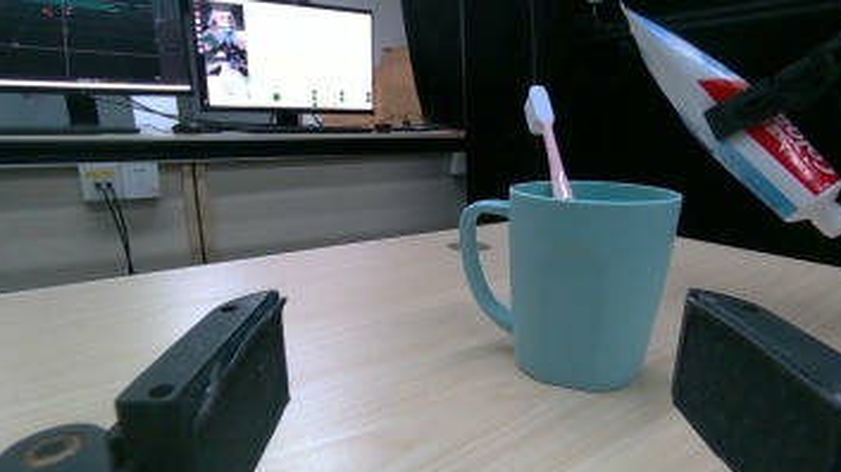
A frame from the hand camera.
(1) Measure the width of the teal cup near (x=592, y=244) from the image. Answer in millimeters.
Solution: 112 millimeters.
